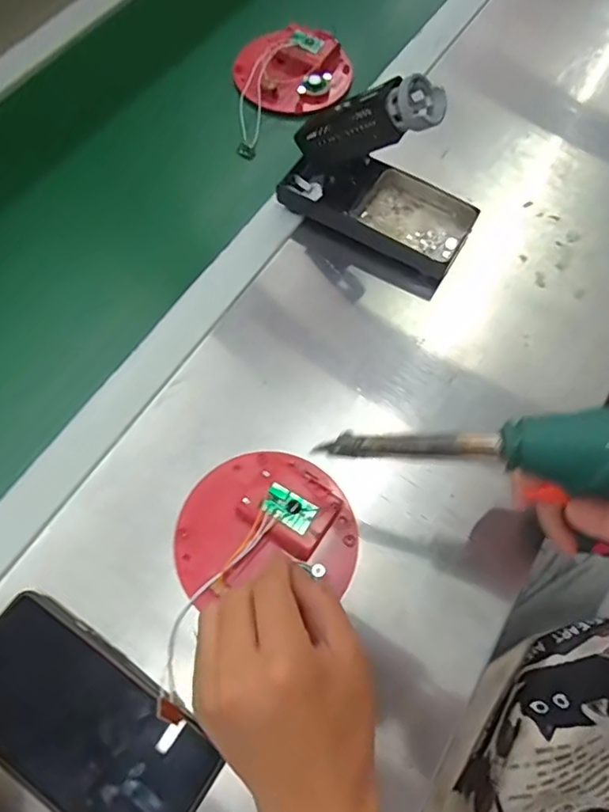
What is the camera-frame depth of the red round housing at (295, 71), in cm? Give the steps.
Edges: (231, 69), (353, 69)
True size parallel to the image plane ~ 12.8 cm
Size in pixels = 353 - 231 = 122 px
Focal length ~ 540 px
Distance = focal length * true size / size in pixels = 540 * 12.8 / 122 = 56.7 cm
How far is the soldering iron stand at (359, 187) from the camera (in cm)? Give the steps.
Edges: (298, 129), (470, 232)
True size parallel to the image plane ~ 16.2 cm
Size in pixels = sqrt((470 - 298)**2 + (232 - 129)**2) = 200 px
Distance = focal length * true size / size in pixels = 540 * 16.2 / 200 = 43.7 cm
